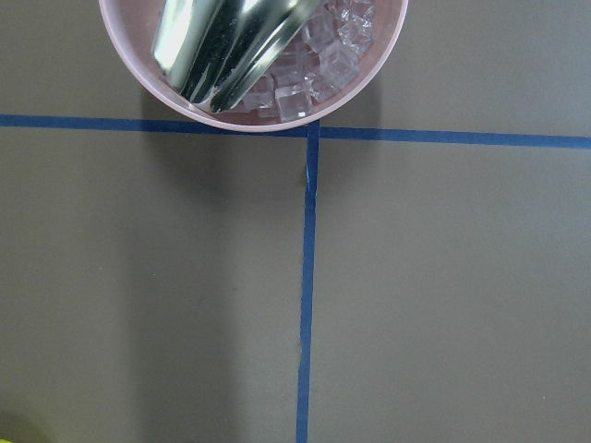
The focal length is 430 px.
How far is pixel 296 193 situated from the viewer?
1.221ft

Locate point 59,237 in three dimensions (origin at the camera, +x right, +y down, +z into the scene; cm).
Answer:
(-20.6, 1.5, 37.0)

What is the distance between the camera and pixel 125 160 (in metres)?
0.369

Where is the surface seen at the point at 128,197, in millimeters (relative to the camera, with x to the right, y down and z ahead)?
(-145, -20, 370)

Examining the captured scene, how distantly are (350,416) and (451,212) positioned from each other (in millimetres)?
201

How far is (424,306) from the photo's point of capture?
0.377 metres

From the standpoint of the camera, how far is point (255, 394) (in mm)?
377

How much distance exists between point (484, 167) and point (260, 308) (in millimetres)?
232

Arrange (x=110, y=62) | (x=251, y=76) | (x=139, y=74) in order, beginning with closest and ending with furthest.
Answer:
1. (x=139, y=74)
2. (x=251, y=76)
3. (x=110, y=62)

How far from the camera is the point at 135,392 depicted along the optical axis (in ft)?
1.230

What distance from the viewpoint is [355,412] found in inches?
14.90

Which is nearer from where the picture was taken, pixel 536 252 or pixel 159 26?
pixel 159 26

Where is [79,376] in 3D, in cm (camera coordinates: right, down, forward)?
(-19.0, 13.7, 37.4)

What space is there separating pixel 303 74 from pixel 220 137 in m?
0.094

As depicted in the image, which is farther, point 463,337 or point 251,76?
point 463,337

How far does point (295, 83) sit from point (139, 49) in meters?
0.112

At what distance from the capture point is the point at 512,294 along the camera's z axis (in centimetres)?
37.8

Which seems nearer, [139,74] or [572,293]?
[139,74]

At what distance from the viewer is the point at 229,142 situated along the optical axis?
370 mm

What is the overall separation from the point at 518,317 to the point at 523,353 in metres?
0.034

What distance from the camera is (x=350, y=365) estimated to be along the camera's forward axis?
1.238 ft

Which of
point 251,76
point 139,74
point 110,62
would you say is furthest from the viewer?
point 110,62

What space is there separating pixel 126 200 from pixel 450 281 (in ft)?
0.955
